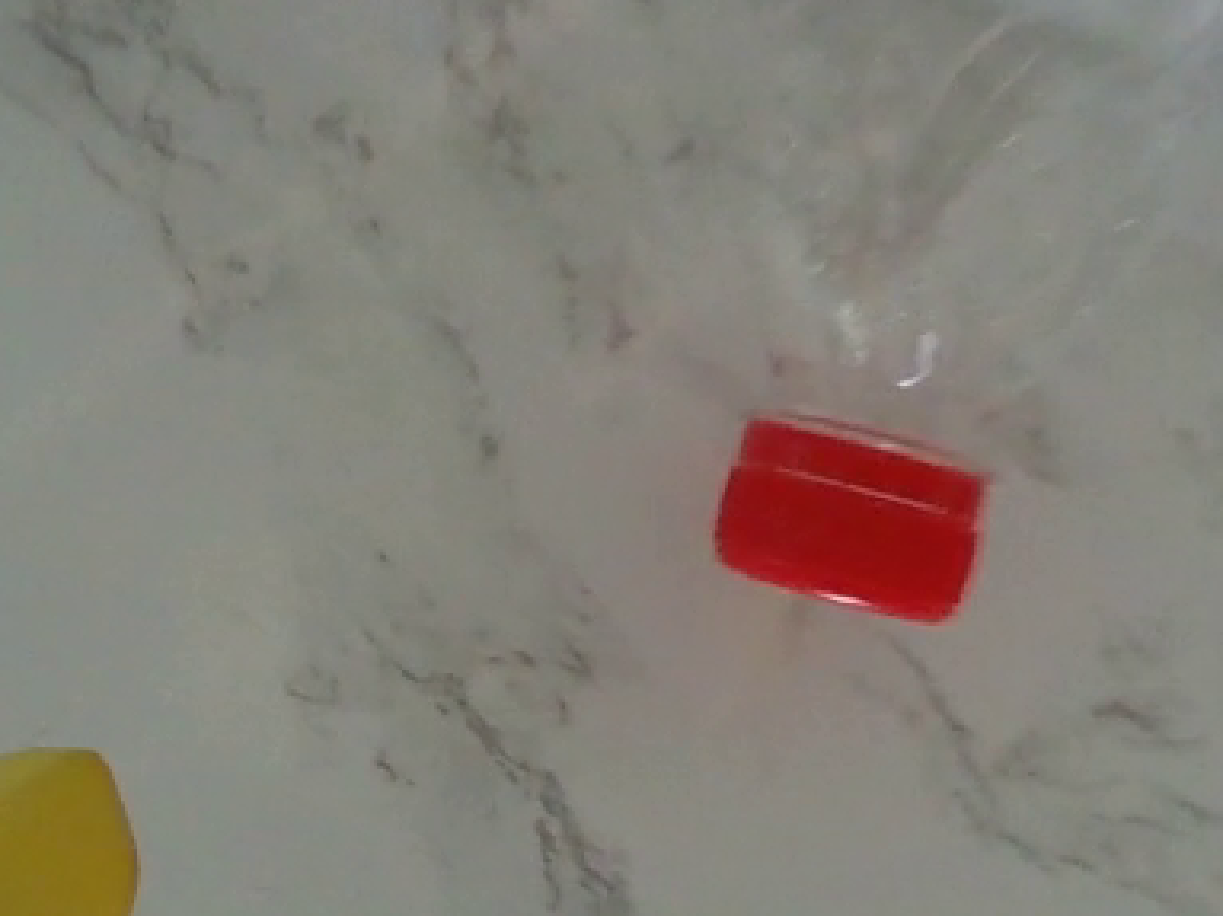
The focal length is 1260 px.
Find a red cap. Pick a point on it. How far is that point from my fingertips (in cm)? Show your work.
Where the fingertips would meet: pixel (755, 824), depth ≈ 9.5 cm
Red cap: pixel (850, 512), depth ≈ 14.4 cm
Forward = object depth - fingertip depth = 14.4 - 9.5 = 4.9 cm
Right of the fingertips ≈ 1.1 cm
Down from the fingertips ≈ -2.1 cm
Distance = √(forward² + right² + down²) = √(4.9² + 1.1² + (-2.1)²) = 5.4 cm
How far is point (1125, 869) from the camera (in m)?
0.192
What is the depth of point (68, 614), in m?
0.157
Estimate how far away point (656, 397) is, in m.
0.173
